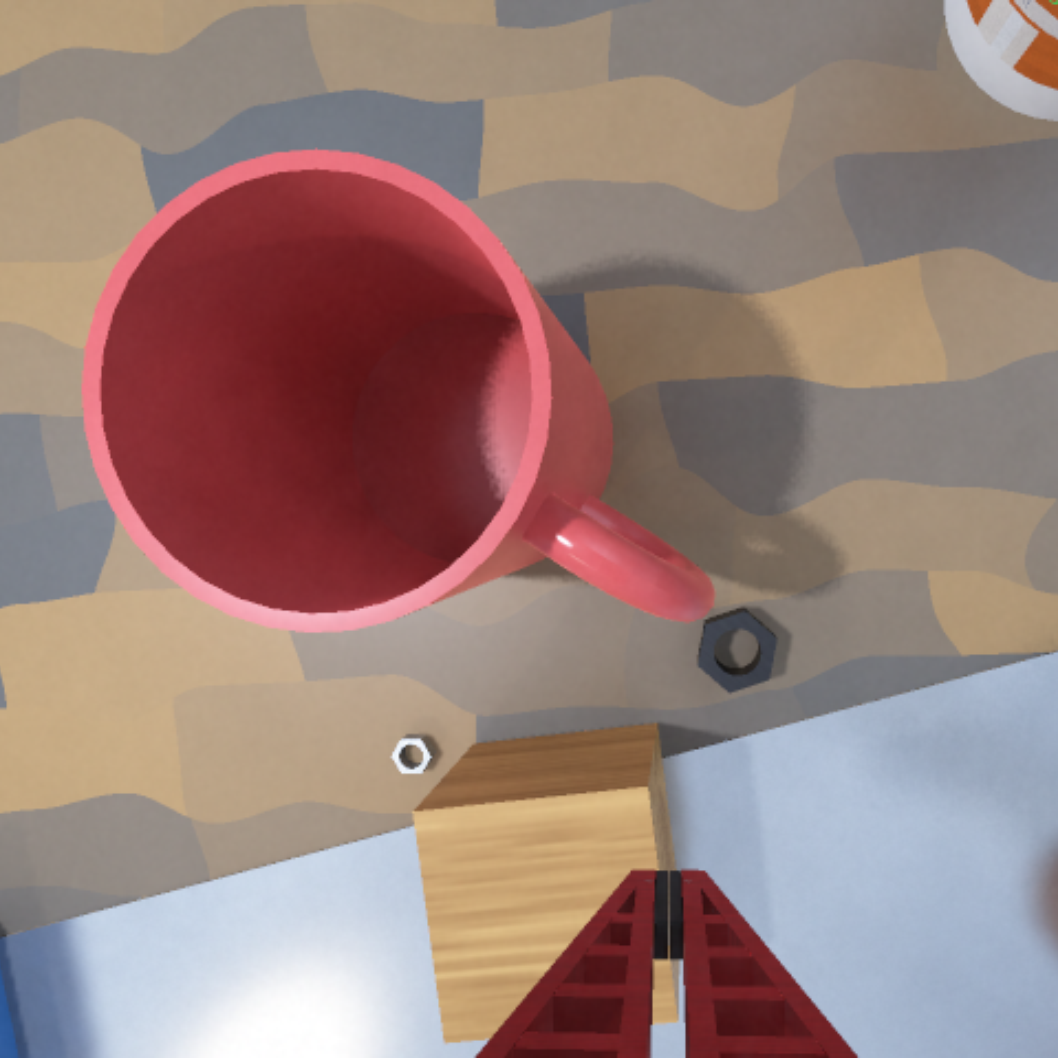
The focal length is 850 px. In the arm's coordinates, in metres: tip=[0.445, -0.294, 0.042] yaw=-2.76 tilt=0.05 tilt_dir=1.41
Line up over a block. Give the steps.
Block: at (536, 862)
Spot straight below the gripper: (679, 702)
Gap right in the picture ≈ -0.030 m
Gap up in the picture ≈ -0.023 m
Picture right, in the arm's axes = (cos(yaw), sin(yaw)) = (cos(-2.76), sin(-2.76)) = (-0.928, -0.372)
Picture up, in the arm's axes = (-sin(yaw), cos(yaw)) = (0.372, -0.928)
Move = gap right * picture right + gap up * picture up = -0.030 * (-0.928, -0.372) + (-0.023) * (0.372, -0.928) = (0.019, 0.033) m
New position = tip + move = (0.445, -0.294) + (0.019, 0.033) = (0.464, -0.261) m
Length of the move = sqrt(0.019^2 + 0.033^2) = 0.038 m
Lined up before the move (within 0.02 m)? 0.038 >= 0.02, so no
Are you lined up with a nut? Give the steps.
Nut: at (746, 673)
Spot straight below the gripper: (679, 702)
Gap right in the picture ≈ 0.018 m
Gap up in the picture ≈ 0.010 m
Picture right, in the arm's axes = (cos(yaw), sin(yaw)) = (cos(-2.76), sin(-2.76)) = (-0.928, -0.372)
Picture up, in the arm's axes = (-sin(yaw), cos(yaw)) = (0.372, -0.928)
Move = gap right * picture right + gap up * picture up = 0.018 * (-0.928, -0.372) + 0.010 * (0.372, -0.928) = (-0.013, -0.016) m
New position = tip + move = (0.445, -0.294) + (-0.013, -0.016) = (0.432, -0.310) m
Length of the move = sqrt((-0.013)^2 + (-0.016)^2) = 0.021 m
Lined up (within 0.02 m)? 0.021 >= 0.02, so no
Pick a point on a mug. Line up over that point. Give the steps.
Mug: at (351, 404)
Spot straight below the gripper: (679, 702)
Gap right in the picture ≈ -0.089 m
Gap up in the picture ≈ 0.082 m
Picture right, in the arm's axes = (cos(yaw), sin(yaw)) = (cos(-2.76), sin(-2.76)) = (-0.928, -0.372)
Picture up, in the arm's axes = (-sin(yaw), cos(yaw)) = (0.372, -0.928)
Move = gap right * picture right + gap up * picture up = -0.089 * (-0.928, -0.372) + 0.082 * (0.372, -0.928) = (0.113, -0.043) m
New position = tip + move = (0.445, -0.294) + (0.113, -0.043) = (0.558, -0.337) m
Length of the move = sqrt(0.113^2 + (-0.043)^2) = 0.121 m
Lined up before the move (within 0.02 m)? 0.121 >= 0.02, so no
